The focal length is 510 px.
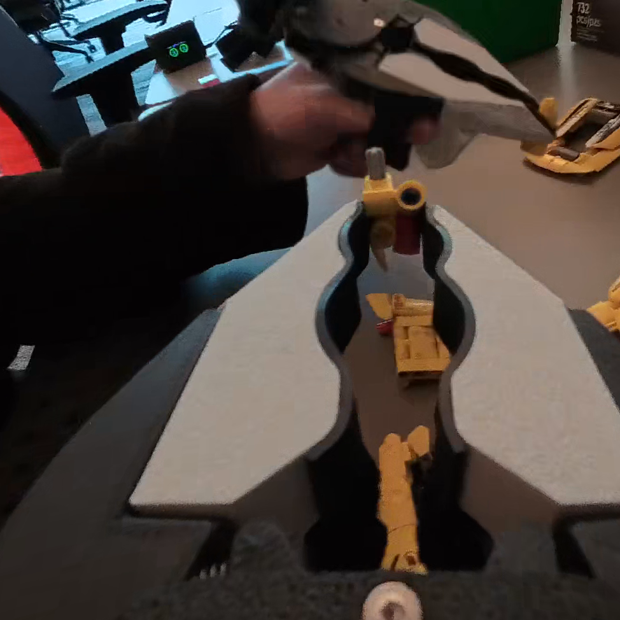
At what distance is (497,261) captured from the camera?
0.102 metres

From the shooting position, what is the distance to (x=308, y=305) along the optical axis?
98mm

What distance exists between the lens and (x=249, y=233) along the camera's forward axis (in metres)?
0.386

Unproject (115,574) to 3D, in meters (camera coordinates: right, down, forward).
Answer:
(-0.020, 0.028, 0.065)

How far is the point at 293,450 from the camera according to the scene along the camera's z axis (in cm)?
7.3

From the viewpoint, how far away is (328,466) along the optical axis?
0.073 meters

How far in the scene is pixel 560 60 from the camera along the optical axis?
1.619 ft

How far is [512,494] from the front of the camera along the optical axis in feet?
0.212

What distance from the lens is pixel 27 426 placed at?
33.0 centimetres

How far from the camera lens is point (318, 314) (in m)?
0.095
